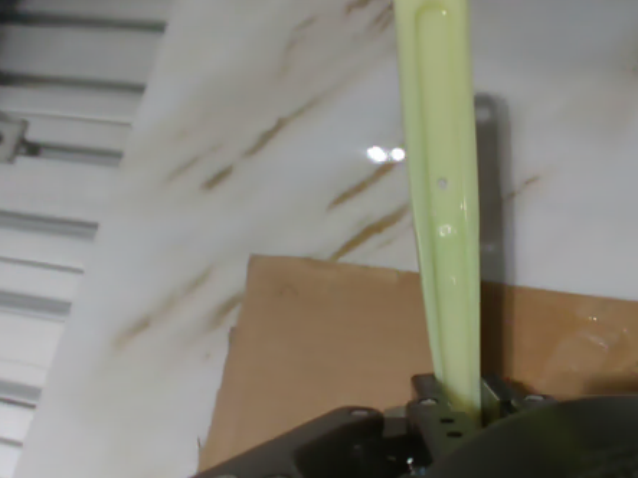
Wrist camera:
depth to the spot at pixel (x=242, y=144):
365 mm
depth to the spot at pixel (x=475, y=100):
349 mm
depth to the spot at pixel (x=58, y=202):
373 mm
